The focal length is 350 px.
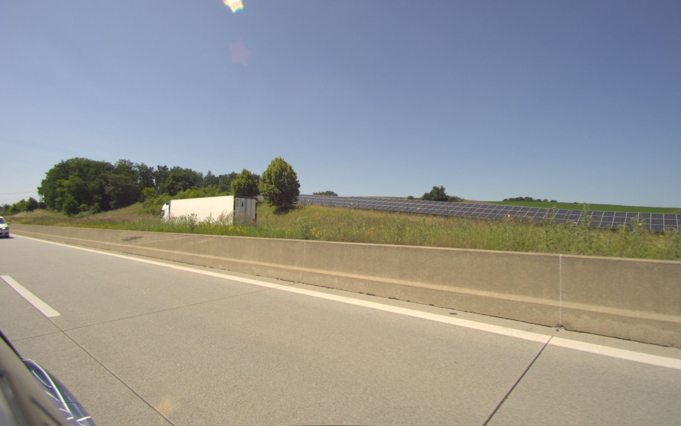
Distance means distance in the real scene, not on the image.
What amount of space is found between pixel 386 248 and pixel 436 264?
40.3 inches

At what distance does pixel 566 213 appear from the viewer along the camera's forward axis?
44.1m

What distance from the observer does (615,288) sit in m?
4.31

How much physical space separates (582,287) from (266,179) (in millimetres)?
50127

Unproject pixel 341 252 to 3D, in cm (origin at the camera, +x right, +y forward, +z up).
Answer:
(14, 724, -82)

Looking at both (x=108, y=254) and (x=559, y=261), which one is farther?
(x=108, y=254)

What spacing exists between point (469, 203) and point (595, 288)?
5150cm

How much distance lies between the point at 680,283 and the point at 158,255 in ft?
44.5

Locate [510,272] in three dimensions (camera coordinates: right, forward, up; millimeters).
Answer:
(2534, 5126, -854)

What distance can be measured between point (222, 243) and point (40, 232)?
84.9 feet

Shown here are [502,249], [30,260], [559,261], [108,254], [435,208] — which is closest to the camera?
[559,261]

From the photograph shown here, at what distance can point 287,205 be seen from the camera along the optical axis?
52.3 meters

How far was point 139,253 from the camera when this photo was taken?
14.0 metres

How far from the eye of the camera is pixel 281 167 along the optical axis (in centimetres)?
5283

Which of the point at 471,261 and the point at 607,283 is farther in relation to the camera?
the point at 471,261

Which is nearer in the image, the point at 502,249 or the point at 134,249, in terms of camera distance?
the point at 502,249

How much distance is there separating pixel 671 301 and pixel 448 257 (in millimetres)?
2638

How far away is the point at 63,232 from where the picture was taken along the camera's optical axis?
22.5 m

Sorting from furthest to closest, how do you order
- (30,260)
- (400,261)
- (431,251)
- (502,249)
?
(30,260) > (400,261) > (431,251) > (502,249)

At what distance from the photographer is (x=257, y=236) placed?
32.2ft

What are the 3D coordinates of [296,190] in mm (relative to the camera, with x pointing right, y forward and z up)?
(-5877, 53548, 3164)

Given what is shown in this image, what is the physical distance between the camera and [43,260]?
12.7 metres

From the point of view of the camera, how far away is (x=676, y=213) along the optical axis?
126 ft
